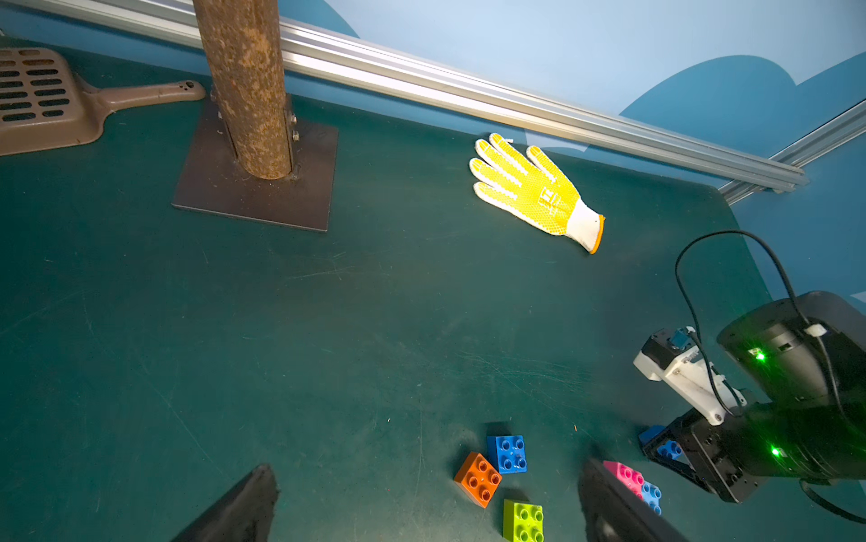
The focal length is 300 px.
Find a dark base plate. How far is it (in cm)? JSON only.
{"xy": [218, 189], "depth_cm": 31.0}
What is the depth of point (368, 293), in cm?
32.3
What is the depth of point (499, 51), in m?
0.383
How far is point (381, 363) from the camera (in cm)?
30.3
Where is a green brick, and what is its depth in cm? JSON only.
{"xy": [521, 522], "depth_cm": 27.9}
